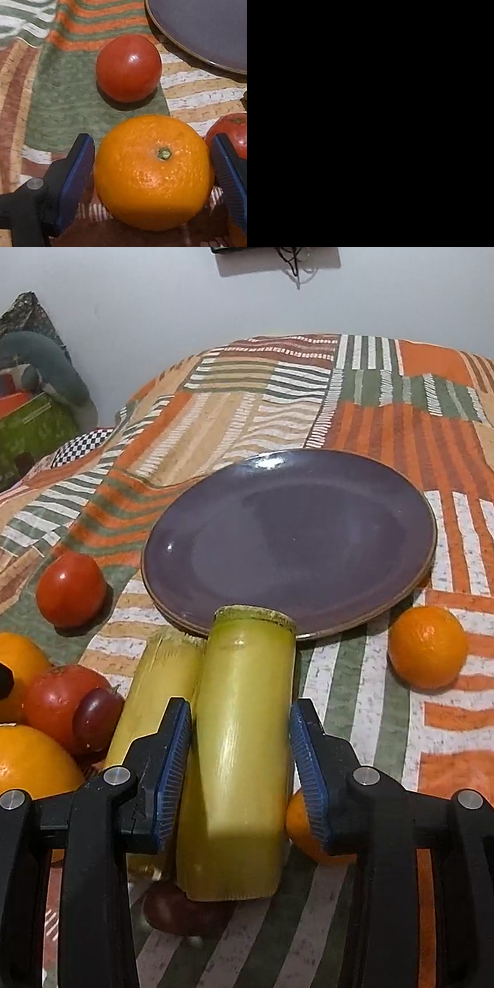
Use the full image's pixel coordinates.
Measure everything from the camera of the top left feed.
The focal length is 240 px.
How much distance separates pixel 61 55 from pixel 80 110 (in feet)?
0.200

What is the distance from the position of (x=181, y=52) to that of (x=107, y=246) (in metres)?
0.171

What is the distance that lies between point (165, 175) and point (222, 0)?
23.7 cm

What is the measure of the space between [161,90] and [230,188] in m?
0.116

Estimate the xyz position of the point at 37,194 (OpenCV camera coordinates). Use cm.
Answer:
(-3.1, 2.6, 7.7)

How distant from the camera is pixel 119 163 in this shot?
4.42 inches

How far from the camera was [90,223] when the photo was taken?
131mm

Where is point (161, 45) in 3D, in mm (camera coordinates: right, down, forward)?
(35, -73, 209)

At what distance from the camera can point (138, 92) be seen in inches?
6.42

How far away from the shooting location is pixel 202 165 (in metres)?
0.112

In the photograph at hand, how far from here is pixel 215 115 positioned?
0.558 feet

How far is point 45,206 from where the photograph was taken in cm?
7.7

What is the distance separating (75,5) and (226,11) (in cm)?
17.1

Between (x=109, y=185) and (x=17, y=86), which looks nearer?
(x=109, y=185)

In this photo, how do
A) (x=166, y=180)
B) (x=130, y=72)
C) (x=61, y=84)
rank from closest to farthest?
(x=166, y=180) < (x=130, y=72) < (x=61, y=84)

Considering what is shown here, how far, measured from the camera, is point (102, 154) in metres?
0.121

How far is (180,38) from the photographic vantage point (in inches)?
7.82

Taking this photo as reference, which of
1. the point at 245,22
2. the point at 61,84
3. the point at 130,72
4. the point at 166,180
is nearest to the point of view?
the point at 166,180

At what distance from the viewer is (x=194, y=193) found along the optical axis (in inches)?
4.23

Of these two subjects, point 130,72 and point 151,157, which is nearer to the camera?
point 151,157

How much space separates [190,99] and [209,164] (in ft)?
0.253

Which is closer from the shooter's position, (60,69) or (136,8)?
(60,69)

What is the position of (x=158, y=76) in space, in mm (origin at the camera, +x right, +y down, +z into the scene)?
(26, -34, 168)
